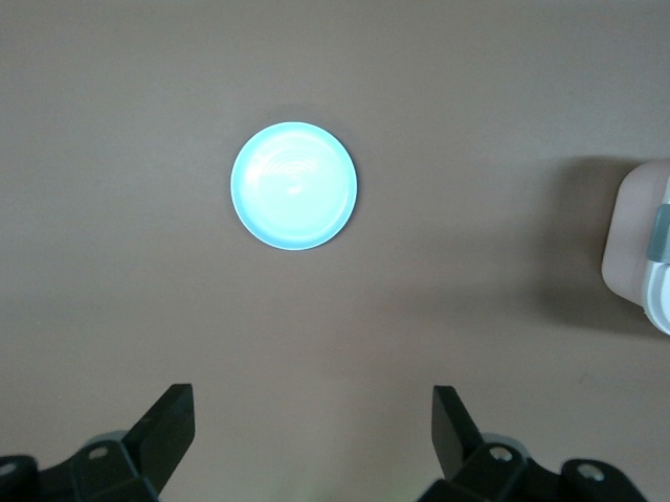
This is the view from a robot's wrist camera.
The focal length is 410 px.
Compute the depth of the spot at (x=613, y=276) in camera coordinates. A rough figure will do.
That's 57 cm.
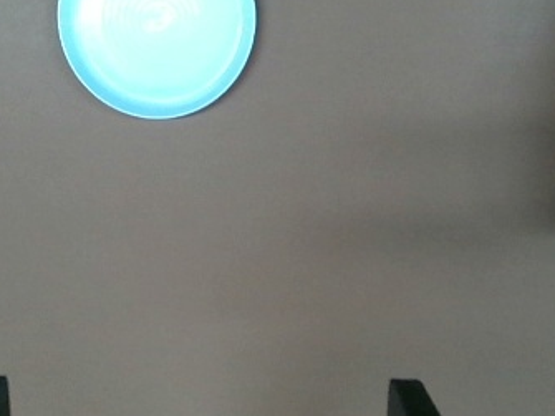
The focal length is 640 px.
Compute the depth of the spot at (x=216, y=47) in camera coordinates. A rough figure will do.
That's 60 cm.
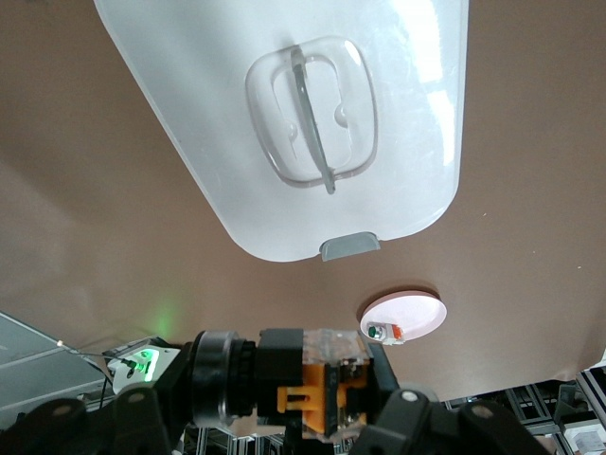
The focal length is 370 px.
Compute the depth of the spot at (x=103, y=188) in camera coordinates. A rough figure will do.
That's 52 cm.
